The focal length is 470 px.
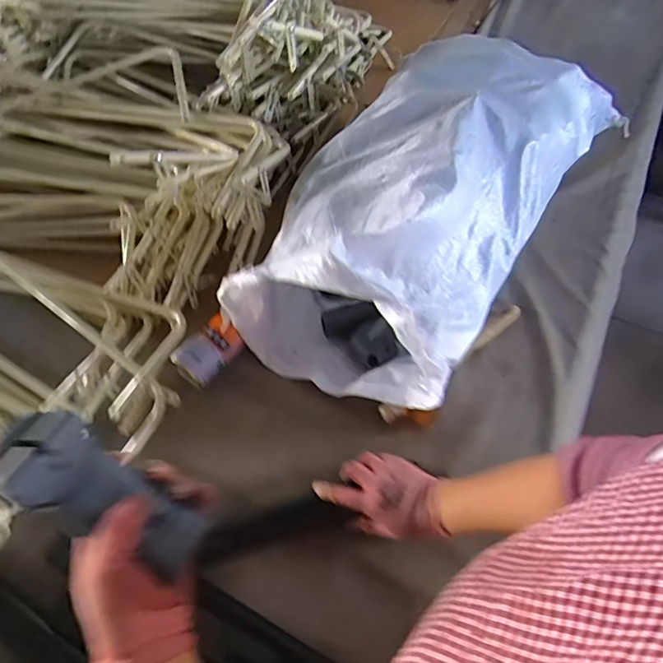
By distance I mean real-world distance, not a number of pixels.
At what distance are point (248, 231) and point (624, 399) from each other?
1369 millimetres

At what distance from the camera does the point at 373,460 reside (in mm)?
626

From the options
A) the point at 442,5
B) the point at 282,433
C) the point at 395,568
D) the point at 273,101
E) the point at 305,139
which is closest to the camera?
the point at 395,568

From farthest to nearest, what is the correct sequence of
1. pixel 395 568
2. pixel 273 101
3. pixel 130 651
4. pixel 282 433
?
pixel 273 101
pixel 282 433
pixel 395 568
pixel 130 651

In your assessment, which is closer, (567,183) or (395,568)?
(395,568)

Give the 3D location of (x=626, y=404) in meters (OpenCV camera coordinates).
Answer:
(0.953, 0.235, 1.526)

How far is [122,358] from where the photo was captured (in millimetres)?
709

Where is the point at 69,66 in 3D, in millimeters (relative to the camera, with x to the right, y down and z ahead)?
(-561, -568, 1012)

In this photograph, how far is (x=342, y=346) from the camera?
2.486ft

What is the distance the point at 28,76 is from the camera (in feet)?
3.215

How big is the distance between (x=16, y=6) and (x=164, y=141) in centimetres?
46.9

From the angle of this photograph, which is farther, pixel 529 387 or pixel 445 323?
pixel 529 387

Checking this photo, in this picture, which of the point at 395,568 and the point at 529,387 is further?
the point at 529,387

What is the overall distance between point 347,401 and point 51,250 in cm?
64.6

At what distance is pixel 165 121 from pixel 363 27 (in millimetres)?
604

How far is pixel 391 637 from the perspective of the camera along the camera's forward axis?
579 millimetres

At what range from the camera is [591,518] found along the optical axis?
285 millimetres

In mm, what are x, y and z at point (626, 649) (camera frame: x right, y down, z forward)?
(125, 134, 200)

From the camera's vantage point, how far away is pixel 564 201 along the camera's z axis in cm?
90.1

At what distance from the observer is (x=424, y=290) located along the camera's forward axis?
60.9cm

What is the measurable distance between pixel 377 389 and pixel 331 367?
9.7 cm

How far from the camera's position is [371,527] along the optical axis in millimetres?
600

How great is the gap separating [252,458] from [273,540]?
4.87 inches
